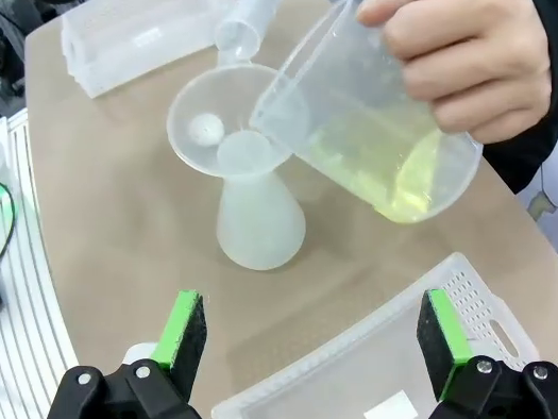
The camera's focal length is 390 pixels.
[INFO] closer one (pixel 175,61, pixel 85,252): pixel 85,252
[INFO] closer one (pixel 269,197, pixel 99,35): pixel 269,197
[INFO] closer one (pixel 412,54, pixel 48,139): pixel 412,54
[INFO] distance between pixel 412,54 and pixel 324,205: 323 millimeters
